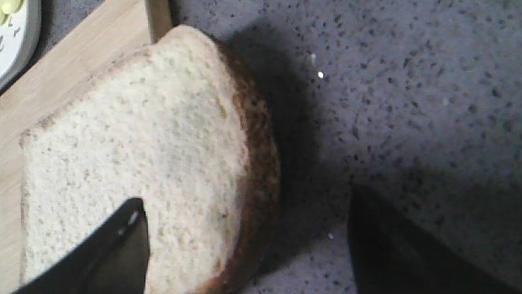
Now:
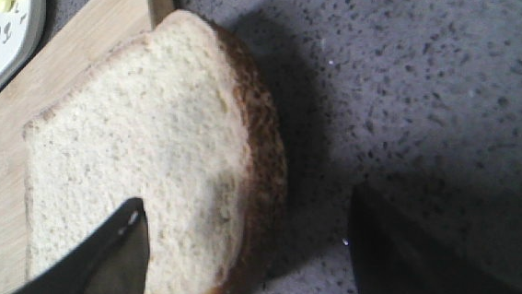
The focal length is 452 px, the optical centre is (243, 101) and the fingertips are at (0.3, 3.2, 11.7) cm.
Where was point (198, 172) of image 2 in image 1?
[198, 173]
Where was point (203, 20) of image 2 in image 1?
[204, 35]
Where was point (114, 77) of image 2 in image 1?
[116, 87]
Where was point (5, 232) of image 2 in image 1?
out of view
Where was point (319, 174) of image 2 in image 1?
[309, 176]
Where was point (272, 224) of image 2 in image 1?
[266, 219]
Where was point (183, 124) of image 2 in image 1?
[184, 129]
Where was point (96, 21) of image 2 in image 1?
[94, 35]
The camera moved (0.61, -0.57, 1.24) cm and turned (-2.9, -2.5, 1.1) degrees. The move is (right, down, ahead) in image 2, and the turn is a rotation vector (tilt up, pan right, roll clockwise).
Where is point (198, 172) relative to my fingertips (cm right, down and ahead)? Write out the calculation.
Same point in image 1: (198, 173)
Lens distortion: small
Corrected for the turn = (198, 173) rotated by (2.9, 2.5, -1.1) degrees = (219, 150)
Parallax in y = 150 - 172 = -22 px
Pixels from centre = 150 - 101 = 49 px
Depth = (focal length * move down - pixels from centre * move ahead) / parallax = (452 * (-0.57) - 49 * 1.24) / (-22) = (-257.64 - 60.76) / (-22) = -318.4 / (-22) = 14.5 cm
Right of the camera = (x - centre x) * depth / focal length = (198 - 243) * 14.5 / 452 = -1.4 cm
Down from the camera = (y - centre y) * depth / focal length = (172 - 101) * 14.5 / 452 = 2.3 cm
From the fingertips = (right, down, depth) - fingertips = (-1.4, 2.3, 14.5) - (0.3, 3.2, 11.7) = (-1.7, -0.9, 2.8) cm
Between the fingers? no
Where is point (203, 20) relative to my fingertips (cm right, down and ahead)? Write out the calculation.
Same point in image 1: (204, 35)
Lens distortion: small
Corrected for the turn = (204, 35) rotated by (2.9, 2.5, -1.1) degrees = (222, 12)
Parallax in x = 222 - 203 = 19 px
Pixels from centre = 222 - 243 = -21 px
Depth = (focal length * move right - pixels from centre * move ahead) / parallax = (452 * 0.61 - (-21) * 1.24) / 19 = (275.72 - (-26.04)) / 19 = 301.76 / 19 = 15.9 cm
Right of the camera = (x - centre x) * depth / focal length = (203 - 243) * 15.9 / 452 = -1.4 cm
Down from the camera = (y - centre y) * depth / focal length = (20 - 101) * 15.9 / 452 = -2.8 cm
From the fingertips = (right, down, depth) - fingertips = (-1.4, -2.8, 15.9) - (0.3, 3.2, 11.7) = (-1.7, -6.0, 4.2) cm
Between the fingers? no
